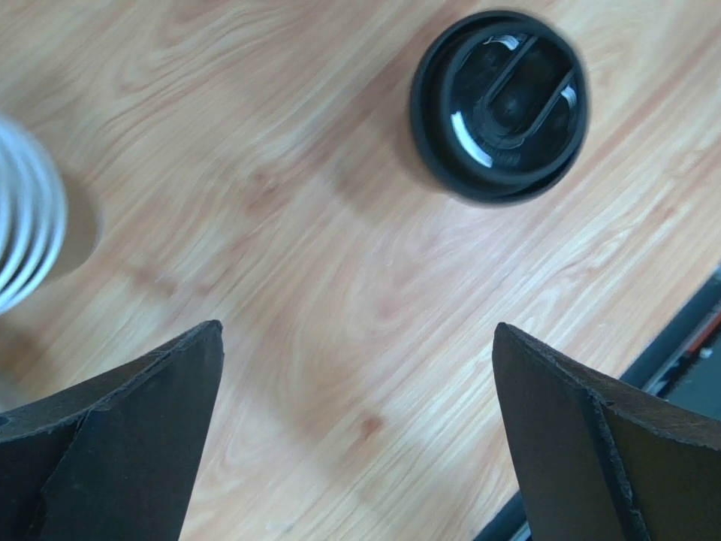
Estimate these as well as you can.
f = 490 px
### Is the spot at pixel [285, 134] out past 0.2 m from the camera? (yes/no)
Yes.

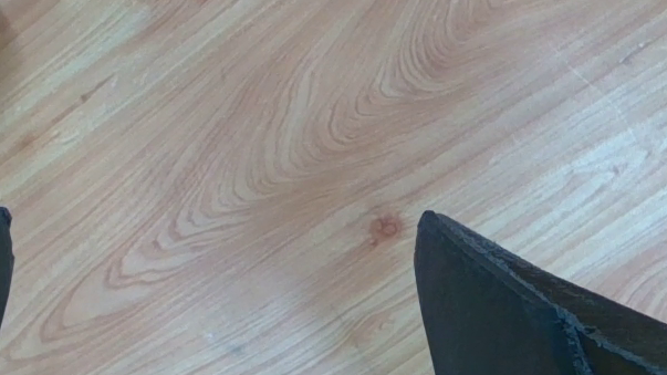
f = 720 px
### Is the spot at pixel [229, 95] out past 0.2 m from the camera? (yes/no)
Yes.

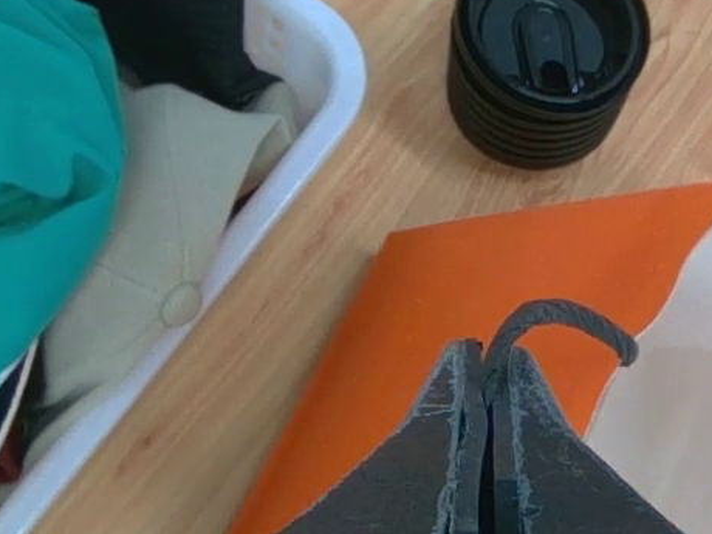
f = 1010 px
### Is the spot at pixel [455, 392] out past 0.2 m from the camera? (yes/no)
No.

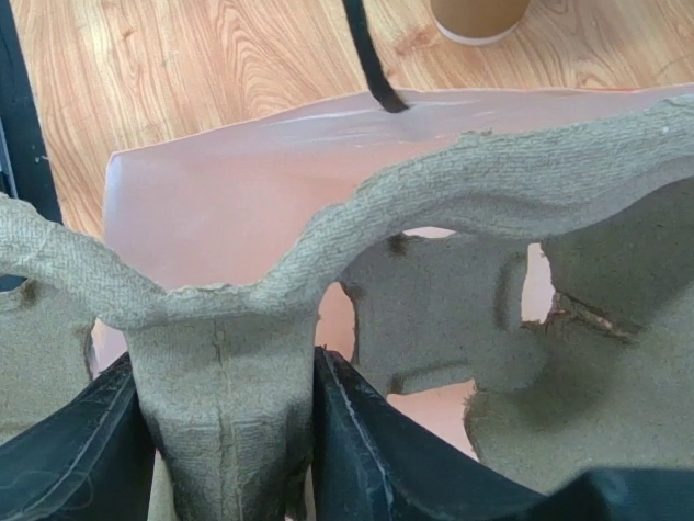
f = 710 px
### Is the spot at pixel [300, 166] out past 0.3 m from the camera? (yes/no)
Yes.

